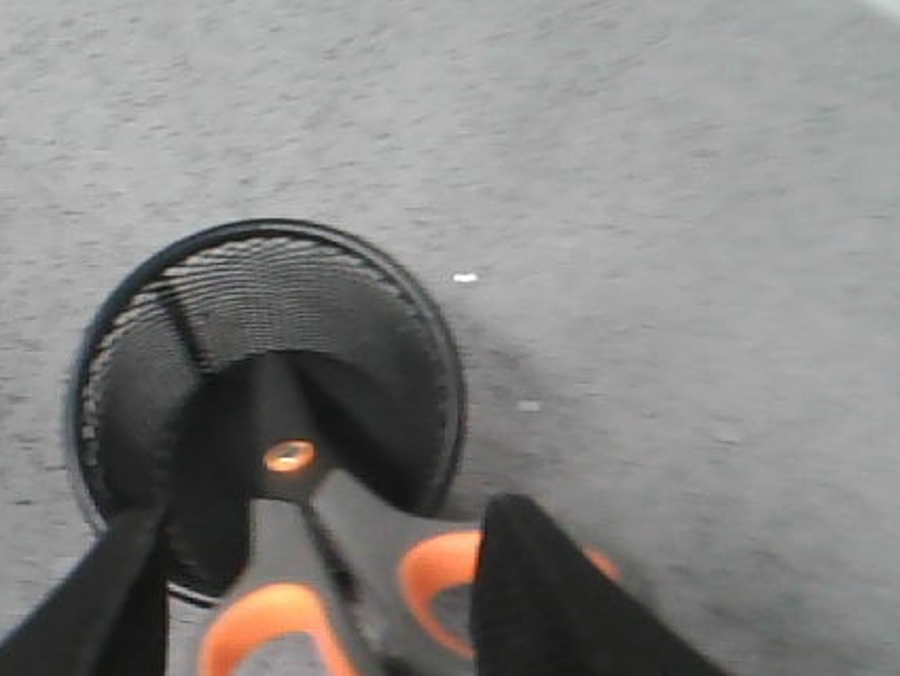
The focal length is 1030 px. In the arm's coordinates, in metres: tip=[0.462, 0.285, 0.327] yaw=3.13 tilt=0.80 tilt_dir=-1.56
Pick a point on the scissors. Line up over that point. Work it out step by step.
Scissors: at (401, 558)
Where the gripper would land: (344, 646)
Gap right in the picture ≈ 0.011 m
Gap up in the picture ≈ 0.017 m
Picture right, in the arm's axes = (cos(yaw), sin(yaw)) = (cos(3.13), sin(3.13)) = (-1.000, 0.012)
Picture up, in the arm's axes = (-sin(yaw), cos(yaw)) = (-0.012, -1.000)
Move = gap right · picture right + gap up · picture up = 0.011 · (-1.000, 0.012) + 0.017 · (-0.012, -1.000) = (-0.011, -0.017) m
New position = tip + move = (0.462, 0.285) + (-0.011, -0.017) = (0.451, 0.268) m
Length of the move = √((-0.011)² + (-0.017)²) = 0.02025 m
Lined up before the move (within 0.02 m)? 0.02025 ≥ 0.02, so no
